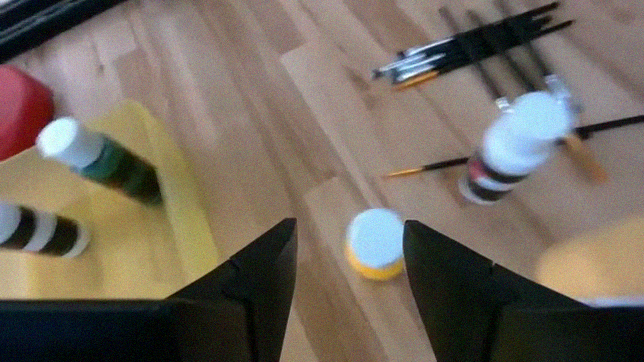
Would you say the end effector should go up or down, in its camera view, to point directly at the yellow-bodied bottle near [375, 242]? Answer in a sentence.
To be aimed dead at the yellow-bodied bottle near [375, 242], I should move in my camera view down.
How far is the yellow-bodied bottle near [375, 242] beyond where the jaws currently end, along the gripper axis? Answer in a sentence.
The along-axis distance from the fingertips to the yellow-bodied bottle near [375, 242] works out to 3.4 centimetres.
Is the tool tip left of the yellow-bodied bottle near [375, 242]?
yep
